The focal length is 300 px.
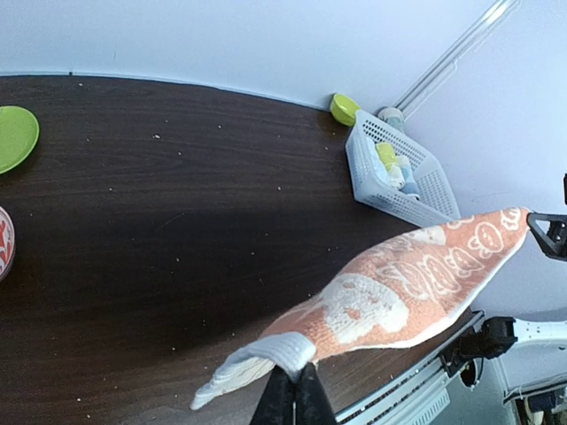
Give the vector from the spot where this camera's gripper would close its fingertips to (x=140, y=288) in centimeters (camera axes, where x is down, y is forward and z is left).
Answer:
(3.5, 26.0, 19.9)

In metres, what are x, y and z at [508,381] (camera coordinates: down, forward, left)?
(0.482, 0.646, -0.655)

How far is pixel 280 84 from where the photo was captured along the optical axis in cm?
72.6

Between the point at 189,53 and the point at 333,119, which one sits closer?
the point at 189,53

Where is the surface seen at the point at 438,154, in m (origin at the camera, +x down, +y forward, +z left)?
(-0.221, 0.888, -0.486)

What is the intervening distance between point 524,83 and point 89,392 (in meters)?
1.131

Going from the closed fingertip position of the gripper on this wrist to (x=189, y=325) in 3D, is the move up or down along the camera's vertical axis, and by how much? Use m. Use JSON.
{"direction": "down", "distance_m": 0.084}

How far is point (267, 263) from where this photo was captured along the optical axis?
18.70 inches

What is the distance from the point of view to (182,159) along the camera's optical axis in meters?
0.489

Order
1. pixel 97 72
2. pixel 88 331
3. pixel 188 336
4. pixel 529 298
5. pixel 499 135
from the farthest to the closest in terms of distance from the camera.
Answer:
pixel 499 135, pixel 529 298, pixel 97 72, pixel 188 336, pixel 88 331

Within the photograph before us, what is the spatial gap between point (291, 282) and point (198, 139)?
31.3 centimetres

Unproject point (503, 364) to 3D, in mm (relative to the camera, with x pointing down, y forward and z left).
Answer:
(431, 670, -641)

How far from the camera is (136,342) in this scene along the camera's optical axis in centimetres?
31.6

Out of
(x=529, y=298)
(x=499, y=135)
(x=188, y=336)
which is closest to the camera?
(x=188, y=336)

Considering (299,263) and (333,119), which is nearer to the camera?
(299,263)

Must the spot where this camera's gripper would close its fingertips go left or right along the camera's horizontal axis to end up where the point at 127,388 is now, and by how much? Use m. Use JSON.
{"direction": "left", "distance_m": 0.196}

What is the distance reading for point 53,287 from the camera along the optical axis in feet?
0.946

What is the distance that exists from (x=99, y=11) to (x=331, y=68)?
1.910 ft

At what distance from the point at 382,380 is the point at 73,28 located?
0.874 m

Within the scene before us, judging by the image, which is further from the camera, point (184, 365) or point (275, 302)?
point (275, 302)

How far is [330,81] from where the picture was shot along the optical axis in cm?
76.9

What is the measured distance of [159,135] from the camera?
48.9 centimetres

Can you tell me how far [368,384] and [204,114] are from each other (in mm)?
605

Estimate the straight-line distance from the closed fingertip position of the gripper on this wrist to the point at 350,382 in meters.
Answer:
0.412

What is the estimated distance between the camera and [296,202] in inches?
22.73

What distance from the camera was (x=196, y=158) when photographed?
50.8 cm

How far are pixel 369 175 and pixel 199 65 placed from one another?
449 mm
